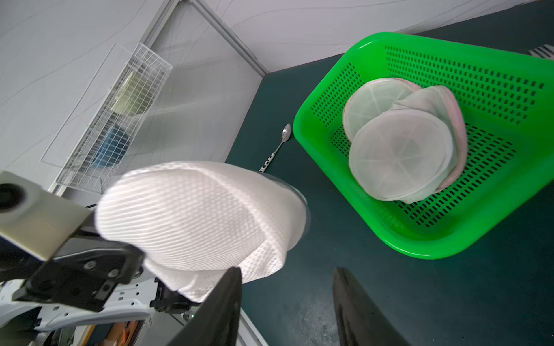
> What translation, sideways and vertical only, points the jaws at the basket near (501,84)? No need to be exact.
290 millimetres right and 65 millimetres up
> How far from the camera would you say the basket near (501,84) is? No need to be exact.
261 millimetres
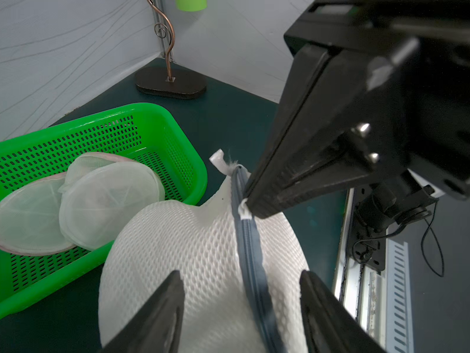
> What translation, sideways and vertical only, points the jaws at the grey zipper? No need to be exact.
4 millimetres right and 7 millimetres up
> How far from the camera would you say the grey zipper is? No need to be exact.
101 millimetres
